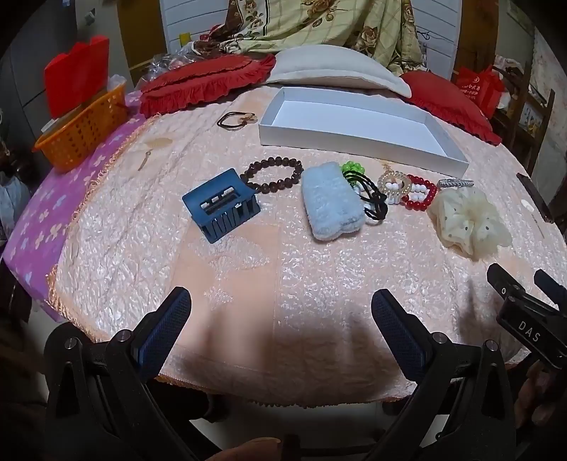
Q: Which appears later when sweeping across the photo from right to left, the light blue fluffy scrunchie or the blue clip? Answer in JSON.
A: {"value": "the blue clip"}
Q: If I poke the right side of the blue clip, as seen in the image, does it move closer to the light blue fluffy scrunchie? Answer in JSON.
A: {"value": "no"}
